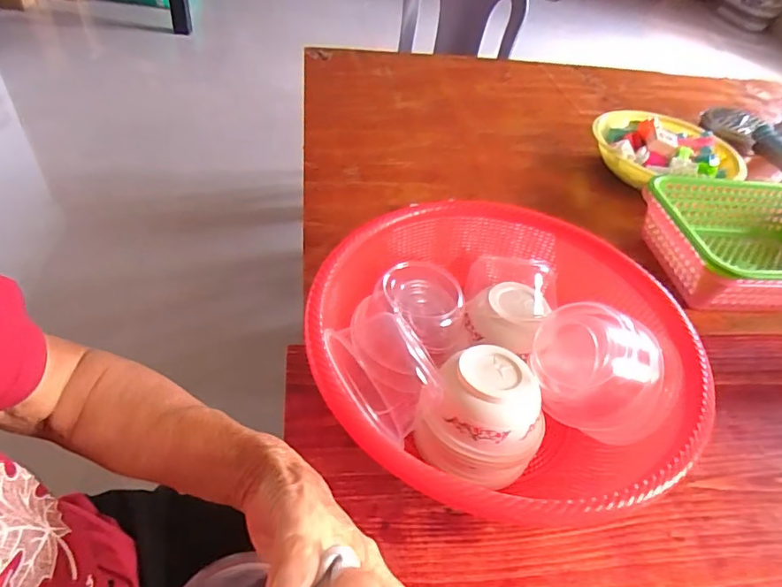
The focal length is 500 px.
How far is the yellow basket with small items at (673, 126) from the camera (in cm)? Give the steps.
Edges: (601, 159), (732, 147)
Physical size ≈ 23.3 cm
Apparent size = sqrt((732 - 601)^2 + (159 - 147)^2) = 132 px
Depth = focal length * physical size / apparent size = 500 * 23.3 / 132 = 88.3 cm
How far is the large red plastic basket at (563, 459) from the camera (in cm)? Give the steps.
Edges: (306, 360), (708, 360)
Physical size ≈ 38.7 cm
Apparent size = 708 - 306 = 402 px
Depth = focal length * physical size / apparent size = 500 * 38.7 / 402 = 48.1 cm
